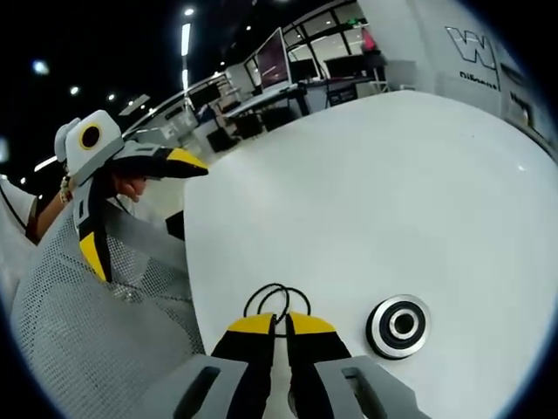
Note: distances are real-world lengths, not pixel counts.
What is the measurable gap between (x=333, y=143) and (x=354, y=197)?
6.66 inches

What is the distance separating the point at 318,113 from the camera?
522 millimetres

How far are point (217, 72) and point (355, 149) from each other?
5.560 meters

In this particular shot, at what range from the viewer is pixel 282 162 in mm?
324

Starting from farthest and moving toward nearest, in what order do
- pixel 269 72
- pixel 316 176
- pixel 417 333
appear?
pixel 269 72 > pixel 316 176 > pixel 417 333

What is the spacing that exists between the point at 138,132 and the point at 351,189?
5.847 m

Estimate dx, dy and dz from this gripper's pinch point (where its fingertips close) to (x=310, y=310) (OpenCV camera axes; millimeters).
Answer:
(18, 7, 4)

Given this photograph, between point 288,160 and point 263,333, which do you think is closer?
point 263,333

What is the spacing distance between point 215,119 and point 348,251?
369.9 cm

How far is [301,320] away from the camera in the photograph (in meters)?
0.091

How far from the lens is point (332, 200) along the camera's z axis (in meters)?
0.209

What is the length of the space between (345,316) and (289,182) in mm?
200

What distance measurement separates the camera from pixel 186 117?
155.77 inches

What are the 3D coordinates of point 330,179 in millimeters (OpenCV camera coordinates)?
(65, -56, 239)

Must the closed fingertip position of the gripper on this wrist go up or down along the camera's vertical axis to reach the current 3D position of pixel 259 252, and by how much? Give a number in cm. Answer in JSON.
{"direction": "up", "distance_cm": 2.8}

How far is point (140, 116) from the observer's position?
3381 millimetres

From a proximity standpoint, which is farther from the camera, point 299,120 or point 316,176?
point 299,120

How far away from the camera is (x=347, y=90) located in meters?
1.601

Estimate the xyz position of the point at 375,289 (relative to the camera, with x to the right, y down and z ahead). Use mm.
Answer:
(72, 53, 123)

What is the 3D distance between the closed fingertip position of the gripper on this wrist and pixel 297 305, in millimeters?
15

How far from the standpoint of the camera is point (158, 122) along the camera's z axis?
371.7 cm

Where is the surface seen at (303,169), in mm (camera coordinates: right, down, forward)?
(35, -79, 279)

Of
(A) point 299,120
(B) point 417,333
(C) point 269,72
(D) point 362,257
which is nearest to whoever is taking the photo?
(B) point 417,333

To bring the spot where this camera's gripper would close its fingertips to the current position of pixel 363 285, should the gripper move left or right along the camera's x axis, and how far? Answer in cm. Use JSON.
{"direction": "right", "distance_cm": 6.0}

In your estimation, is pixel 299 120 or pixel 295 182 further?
pixel 299 120

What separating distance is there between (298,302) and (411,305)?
3.39 inches

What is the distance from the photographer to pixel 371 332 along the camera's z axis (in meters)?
0.088
